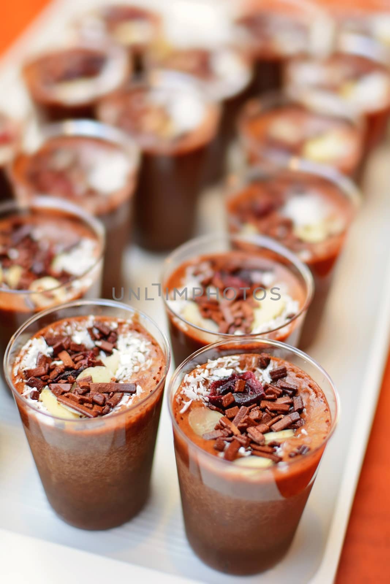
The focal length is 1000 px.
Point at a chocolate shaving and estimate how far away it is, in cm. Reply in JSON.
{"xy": [113, 388], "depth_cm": 37.9}
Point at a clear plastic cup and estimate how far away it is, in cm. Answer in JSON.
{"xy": [241, 493], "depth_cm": 35.7}
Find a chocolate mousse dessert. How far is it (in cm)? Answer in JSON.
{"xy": [248, 448], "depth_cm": 35.8}
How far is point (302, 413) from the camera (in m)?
0.374
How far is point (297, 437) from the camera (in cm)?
36.4
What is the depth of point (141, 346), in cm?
40.3
